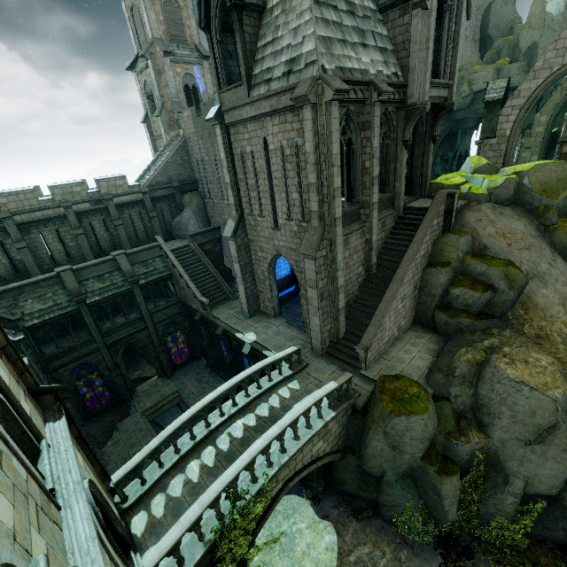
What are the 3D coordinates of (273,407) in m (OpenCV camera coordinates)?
(-0.45, 5.41, 12.41)

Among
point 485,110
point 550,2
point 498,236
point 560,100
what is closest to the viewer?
point 498,236

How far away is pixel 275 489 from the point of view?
10062 millimetres

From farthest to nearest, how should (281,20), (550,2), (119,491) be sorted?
(550,2)
(281,20)
(119,491)

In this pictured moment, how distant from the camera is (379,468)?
12250mm

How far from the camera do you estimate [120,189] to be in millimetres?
23047

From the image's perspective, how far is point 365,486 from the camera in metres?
13.3

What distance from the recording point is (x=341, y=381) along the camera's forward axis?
11836 mm

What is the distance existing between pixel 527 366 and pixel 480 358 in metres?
1.99

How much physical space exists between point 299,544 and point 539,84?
28.6 metres

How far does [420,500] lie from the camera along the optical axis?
1241 cm

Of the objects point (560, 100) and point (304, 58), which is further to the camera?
point (560, 100)

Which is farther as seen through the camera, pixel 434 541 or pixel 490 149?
pixel 490 149

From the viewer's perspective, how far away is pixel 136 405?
73.2 feet

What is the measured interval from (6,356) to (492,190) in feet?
74.7

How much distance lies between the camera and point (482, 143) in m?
20.0

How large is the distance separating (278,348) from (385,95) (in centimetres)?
1372

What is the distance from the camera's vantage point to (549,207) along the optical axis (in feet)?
53.3

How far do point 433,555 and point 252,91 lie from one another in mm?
22351

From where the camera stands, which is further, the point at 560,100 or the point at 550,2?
the point at 550,2

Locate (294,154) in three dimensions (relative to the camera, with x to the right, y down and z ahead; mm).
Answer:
(509, -5929, 13039)

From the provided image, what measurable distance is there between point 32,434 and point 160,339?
60.2ft

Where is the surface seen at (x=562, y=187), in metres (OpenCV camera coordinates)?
(16.11, -5.56, 16.39)
